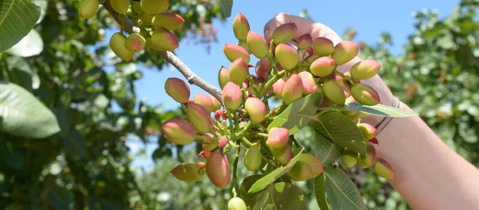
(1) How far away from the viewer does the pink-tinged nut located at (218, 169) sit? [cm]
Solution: Depth: 48.4 cm.
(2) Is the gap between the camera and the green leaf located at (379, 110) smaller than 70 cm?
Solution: yes
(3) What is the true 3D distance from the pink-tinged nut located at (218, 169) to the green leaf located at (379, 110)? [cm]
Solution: Just about 12.7 cm.
